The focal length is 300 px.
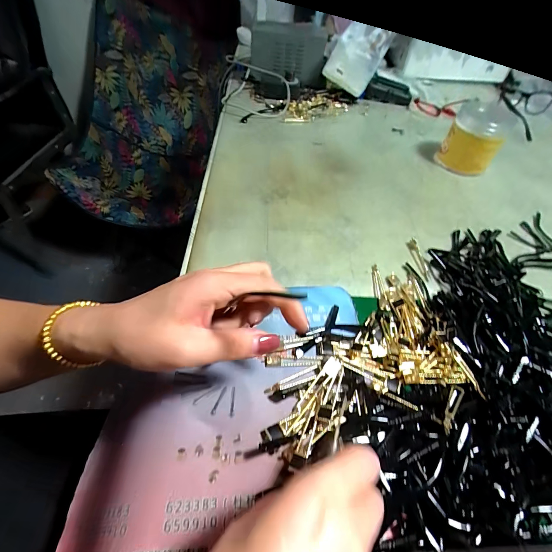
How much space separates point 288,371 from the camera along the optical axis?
0.895 feet

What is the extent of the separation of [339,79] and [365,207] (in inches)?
16.61

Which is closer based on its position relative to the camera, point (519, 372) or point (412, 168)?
point (519, 372)

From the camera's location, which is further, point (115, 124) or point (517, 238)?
point (115, 124)

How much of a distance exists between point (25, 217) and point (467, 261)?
5.107 feet

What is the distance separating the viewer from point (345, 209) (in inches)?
17.28

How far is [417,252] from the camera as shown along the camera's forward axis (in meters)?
0.391

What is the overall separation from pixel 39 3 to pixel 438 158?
1.486 m

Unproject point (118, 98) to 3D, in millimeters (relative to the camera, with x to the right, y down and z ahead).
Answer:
(-560, -630, 1082)

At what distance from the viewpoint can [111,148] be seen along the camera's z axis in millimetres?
1132

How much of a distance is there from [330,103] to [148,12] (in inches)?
32.25

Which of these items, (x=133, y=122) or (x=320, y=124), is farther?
(x=133, y=122)

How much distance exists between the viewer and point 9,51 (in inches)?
39.50

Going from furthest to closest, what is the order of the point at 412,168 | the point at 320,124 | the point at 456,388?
the point at 320,124, the point at 412,168, the point at 456,388

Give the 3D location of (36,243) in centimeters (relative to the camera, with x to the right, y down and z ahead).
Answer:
(-99.3, -13.6, 126.2)

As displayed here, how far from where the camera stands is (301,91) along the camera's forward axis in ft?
2.271

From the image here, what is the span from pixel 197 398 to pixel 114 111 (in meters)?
1.215

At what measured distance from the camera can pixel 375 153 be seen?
22.90 inches

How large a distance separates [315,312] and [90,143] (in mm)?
1142

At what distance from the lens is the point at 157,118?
1168 mm

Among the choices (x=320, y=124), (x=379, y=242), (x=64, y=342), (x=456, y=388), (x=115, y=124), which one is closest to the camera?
(x=64, y=342)

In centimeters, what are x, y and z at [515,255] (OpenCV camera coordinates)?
(31.7, -2.7, 40.3)

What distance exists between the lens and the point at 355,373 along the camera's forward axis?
0.273 metres
